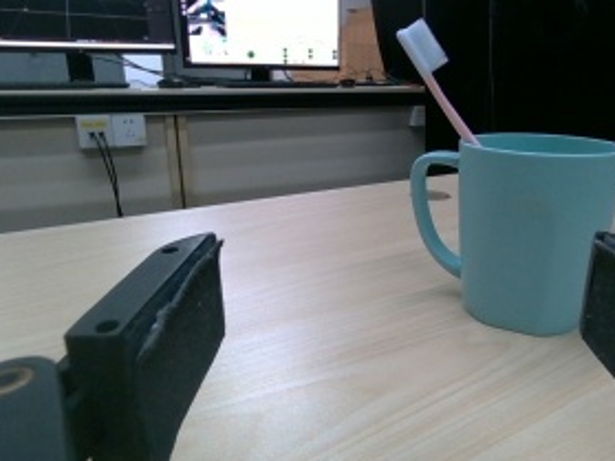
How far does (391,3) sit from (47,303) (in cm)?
155.4

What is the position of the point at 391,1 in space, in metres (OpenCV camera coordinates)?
(0.281, -0.765, 1.564)

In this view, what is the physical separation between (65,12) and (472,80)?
1279mm

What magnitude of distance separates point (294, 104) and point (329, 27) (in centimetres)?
72.5

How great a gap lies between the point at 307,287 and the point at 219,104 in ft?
3.20

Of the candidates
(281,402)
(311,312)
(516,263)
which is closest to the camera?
(281,402)

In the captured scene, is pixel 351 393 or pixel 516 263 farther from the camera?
pixel 516 263

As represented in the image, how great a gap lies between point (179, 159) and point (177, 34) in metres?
0.52

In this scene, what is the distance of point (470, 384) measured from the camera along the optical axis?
216 millimetres

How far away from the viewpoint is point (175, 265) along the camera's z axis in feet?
0.28

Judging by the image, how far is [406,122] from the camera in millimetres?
1835

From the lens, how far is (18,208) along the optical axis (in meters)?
1.29

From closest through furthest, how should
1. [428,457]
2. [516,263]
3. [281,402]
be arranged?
[428,457]
[281,402]
[516,263]

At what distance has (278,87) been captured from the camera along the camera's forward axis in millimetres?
1325

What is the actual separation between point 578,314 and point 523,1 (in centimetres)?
132.4

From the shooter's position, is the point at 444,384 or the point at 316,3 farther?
the point at 316,3

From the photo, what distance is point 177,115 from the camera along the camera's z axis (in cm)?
142.0

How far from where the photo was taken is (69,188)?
1333 mm

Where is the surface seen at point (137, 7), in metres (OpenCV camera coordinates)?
(-0.552, -0.731, 1.614)

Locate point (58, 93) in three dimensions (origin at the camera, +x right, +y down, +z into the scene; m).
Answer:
(-0.566, -0.313, 1.145)

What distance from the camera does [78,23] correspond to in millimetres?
1564

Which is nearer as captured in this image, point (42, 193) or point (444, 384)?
point (444, 384)

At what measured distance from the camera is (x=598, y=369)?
0.22 meters
